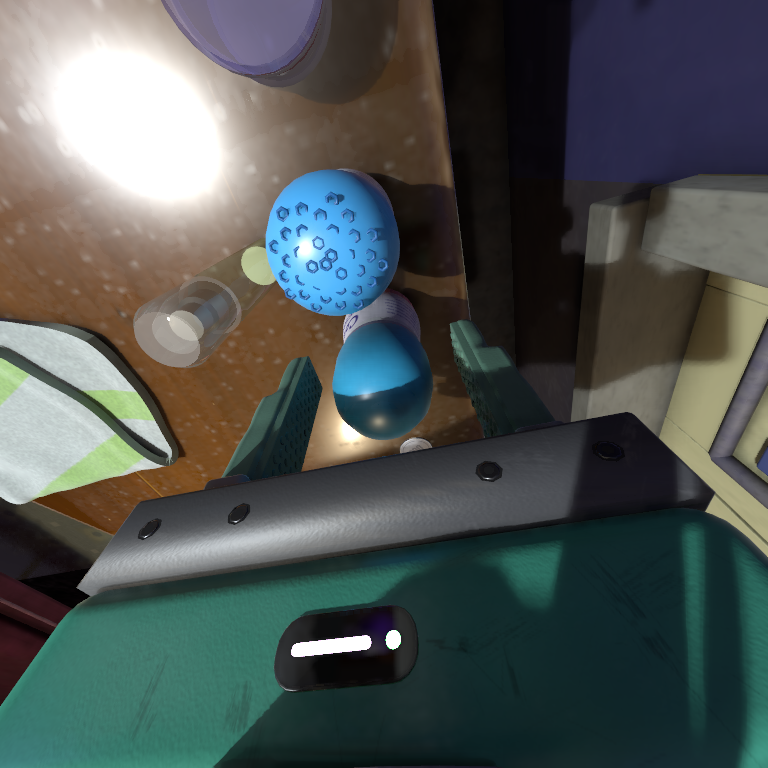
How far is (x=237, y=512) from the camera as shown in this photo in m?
0.064

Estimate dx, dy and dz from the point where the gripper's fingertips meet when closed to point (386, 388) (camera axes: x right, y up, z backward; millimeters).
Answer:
(2, -14, 42)

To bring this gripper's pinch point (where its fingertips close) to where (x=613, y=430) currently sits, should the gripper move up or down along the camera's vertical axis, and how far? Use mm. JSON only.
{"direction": "down", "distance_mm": 22}

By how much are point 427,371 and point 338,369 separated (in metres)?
0.035

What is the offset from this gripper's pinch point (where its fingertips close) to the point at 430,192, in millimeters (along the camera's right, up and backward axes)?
(24, 82, -5)

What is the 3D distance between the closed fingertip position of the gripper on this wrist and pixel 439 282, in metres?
0.064

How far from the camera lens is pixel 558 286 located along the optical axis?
597 millimetres

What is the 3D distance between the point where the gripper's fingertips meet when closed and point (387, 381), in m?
0.044

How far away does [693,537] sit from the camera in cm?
4.1

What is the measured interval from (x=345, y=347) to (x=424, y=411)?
0.137 ft

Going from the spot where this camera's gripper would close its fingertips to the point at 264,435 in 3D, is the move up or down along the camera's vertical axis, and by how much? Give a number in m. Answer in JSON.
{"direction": "down", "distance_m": 0.030}

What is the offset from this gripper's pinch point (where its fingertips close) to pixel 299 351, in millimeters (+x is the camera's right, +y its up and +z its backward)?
(-54, 8, -53)

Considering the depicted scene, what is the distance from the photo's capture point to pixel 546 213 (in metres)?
0.579

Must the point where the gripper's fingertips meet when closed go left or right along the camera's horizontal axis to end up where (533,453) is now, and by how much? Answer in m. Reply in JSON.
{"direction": "right", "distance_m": 0.029}

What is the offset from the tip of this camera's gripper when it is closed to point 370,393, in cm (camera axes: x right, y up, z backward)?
(-0.4, -1.6, 4.1)

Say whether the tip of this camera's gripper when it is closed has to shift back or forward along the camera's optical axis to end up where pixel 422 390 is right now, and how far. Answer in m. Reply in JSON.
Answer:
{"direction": "back", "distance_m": 0.035}

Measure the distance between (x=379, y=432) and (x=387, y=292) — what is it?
0.276 feet

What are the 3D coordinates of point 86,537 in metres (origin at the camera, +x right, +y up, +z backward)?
(-1.395, -0.720, -1.477)

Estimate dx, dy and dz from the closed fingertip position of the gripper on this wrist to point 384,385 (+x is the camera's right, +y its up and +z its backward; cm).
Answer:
(0.1, -1.3, 4.2)

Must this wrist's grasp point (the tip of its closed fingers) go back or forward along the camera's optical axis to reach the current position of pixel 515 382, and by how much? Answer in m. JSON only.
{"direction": "back", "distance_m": 0.056}
